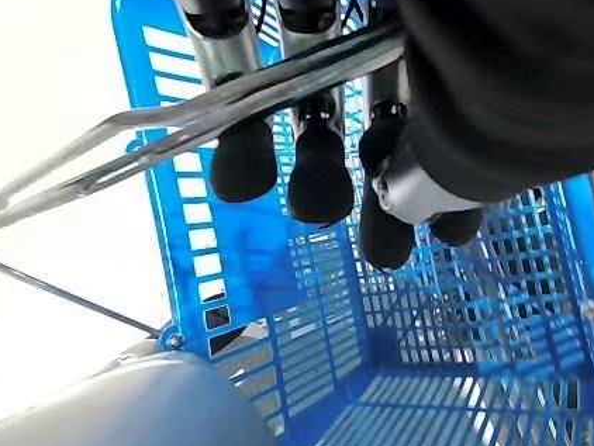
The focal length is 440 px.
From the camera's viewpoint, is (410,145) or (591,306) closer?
(410,145)

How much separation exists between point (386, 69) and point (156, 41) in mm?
207

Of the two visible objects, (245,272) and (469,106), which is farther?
(245,272)

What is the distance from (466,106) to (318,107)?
0.08 m

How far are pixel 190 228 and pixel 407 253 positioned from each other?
7.58 inches

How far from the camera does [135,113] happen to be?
11.7 cm

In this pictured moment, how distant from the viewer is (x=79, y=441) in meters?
0.14

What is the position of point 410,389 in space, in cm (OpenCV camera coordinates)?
(10.2, 15.0, 39.1)

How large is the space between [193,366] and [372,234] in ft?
0.33

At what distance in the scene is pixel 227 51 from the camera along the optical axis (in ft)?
0.38

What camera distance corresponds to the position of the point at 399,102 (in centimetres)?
13.8

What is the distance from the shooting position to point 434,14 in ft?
0.19

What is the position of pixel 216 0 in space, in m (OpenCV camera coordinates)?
(-0.017, -0.047, 0.096)

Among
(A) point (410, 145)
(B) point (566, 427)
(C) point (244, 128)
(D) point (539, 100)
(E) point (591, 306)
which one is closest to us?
(D) point (539, 100)

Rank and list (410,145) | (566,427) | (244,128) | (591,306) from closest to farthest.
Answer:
(410,145), (244,128), (591,306), (566,427)

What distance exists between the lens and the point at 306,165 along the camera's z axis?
130 millimetres

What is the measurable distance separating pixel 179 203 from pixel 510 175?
0.788 feet

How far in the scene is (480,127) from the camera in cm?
6.5

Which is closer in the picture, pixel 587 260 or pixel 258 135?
pixel 258 135

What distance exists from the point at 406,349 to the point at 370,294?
0.06m

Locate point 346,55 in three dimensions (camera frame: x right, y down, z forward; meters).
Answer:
(0.011, -0.038, 0.101)

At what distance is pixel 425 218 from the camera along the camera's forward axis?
4.39 inches

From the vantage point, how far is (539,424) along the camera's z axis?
28.2 cm
